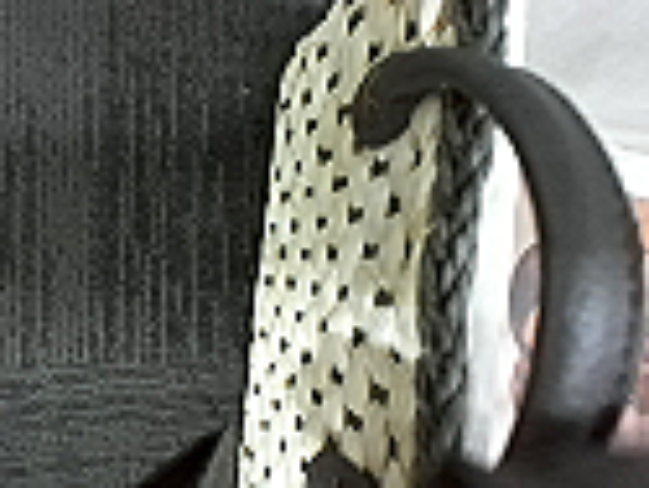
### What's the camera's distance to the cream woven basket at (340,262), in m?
0.179 metres.

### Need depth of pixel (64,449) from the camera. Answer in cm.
22.1 centimetres.

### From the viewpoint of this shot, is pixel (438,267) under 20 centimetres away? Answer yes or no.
Yes.

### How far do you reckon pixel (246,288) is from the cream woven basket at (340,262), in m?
0.102 metres.

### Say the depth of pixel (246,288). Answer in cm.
26.5 centimetres.

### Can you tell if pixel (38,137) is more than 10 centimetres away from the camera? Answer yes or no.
Yes.

